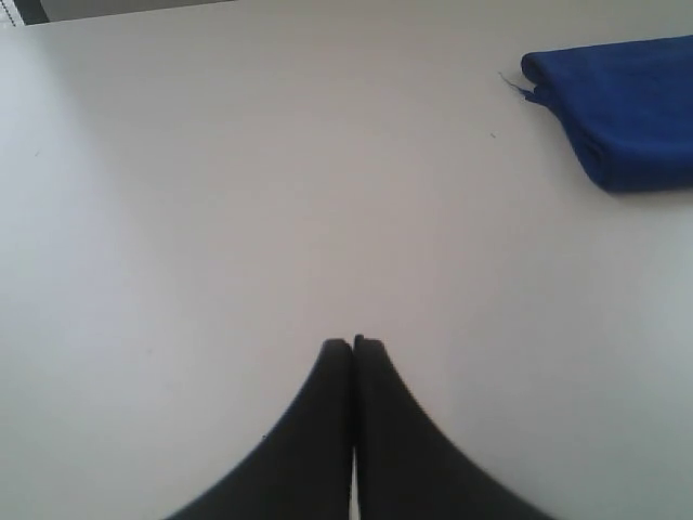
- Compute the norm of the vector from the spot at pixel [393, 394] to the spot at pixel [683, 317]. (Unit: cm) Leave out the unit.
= 23.9
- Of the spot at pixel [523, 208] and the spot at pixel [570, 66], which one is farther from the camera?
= spot at pixel [570, 66]
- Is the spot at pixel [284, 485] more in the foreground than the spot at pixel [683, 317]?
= yes
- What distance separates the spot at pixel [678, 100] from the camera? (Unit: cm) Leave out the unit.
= 38.9
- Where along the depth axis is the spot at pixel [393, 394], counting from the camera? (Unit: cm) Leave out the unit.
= 9.0
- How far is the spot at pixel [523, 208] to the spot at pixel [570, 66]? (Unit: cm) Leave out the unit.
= 16.4
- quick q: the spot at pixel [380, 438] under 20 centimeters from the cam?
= yes
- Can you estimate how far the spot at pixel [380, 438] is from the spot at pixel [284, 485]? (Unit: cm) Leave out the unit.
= 1.8
